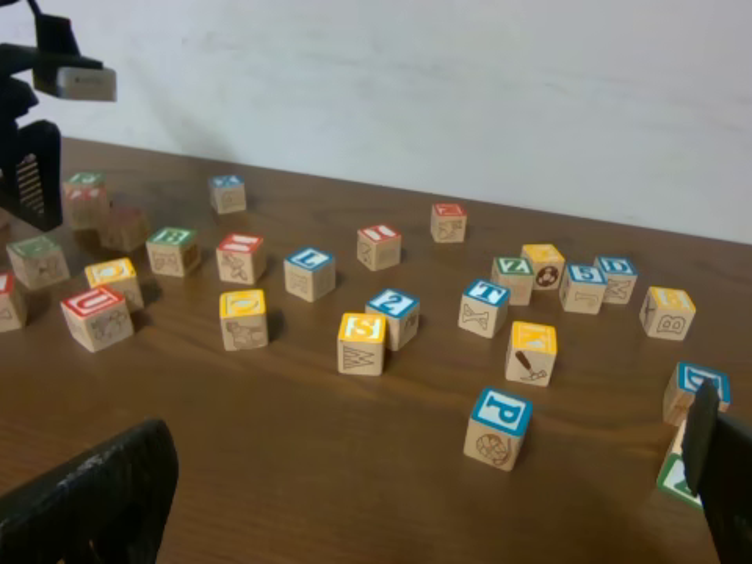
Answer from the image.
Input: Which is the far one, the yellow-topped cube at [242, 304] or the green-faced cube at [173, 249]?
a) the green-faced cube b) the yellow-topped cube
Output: a) the green-faced cube
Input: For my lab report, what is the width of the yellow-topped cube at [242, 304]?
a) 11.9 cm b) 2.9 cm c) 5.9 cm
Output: b) 2.9 cm
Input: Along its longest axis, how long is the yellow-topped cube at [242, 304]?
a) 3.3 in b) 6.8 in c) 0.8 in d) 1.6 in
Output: d) 1.6 in
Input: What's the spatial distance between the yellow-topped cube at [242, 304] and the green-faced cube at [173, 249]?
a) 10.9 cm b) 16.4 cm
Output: a) 10.9 cm
